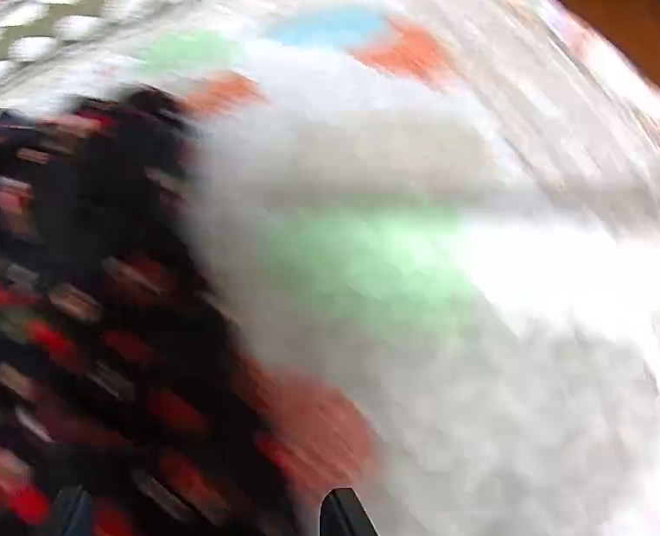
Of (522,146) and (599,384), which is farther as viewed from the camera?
(522,146)

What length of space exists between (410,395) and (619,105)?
0.865 feet

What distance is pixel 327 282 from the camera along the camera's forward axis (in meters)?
0.247

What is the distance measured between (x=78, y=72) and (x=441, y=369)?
47.2 cm

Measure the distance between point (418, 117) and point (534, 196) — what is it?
95 millimetres

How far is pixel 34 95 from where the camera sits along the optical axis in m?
0.472

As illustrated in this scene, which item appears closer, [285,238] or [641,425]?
[641,425]

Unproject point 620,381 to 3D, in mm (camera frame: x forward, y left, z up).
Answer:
(194, -123, -40)

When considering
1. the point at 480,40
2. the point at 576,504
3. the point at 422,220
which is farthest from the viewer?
the point at 480,40

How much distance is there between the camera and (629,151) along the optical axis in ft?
0.933

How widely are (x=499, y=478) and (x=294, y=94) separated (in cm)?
28.7

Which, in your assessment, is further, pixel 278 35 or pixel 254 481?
pixel 278 35

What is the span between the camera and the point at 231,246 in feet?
0.892

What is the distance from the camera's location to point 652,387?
189mm

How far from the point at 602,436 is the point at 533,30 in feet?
1.129

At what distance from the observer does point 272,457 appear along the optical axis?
0.624ft

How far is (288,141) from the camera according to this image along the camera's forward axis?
329mm

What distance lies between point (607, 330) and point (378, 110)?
198mm

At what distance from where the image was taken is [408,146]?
0.306 metres

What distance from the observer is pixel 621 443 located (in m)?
0.178

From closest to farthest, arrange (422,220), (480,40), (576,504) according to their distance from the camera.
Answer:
(576,504), (422,220), (480,40)

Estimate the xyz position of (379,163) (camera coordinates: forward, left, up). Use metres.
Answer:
(0.300, -0.030, 0.060)

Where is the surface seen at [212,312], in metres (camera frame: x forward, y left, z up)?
(0.239, 0.053, -0.020)
